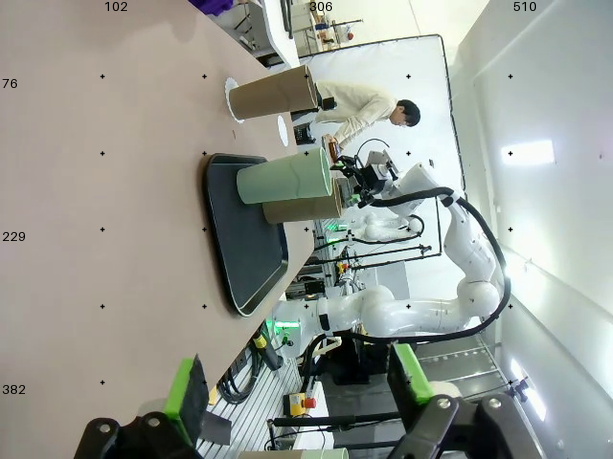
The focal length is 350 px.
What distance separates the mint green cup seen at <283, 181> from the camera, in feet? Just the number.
1.8

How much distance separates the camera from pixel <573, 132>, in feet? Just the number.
7.2

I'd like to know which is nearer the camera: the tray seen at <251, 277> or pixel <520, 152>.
tray seen at <251, 277>

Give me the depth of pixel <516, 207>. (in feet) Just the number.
11.0

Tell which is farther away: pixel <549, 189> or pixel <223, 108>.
pixel <549, 189>

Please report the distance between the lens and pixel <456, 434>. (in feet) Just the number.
0.3

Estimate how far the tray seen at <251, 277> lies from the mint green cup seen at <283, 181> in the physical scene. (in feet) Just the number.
0.6

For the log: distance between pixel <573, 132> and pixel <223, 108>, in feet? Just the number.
9.8

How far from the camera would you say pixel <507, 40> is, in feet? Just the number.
9.2

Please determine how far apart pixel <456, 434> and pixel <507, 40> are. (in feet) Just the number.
13.3

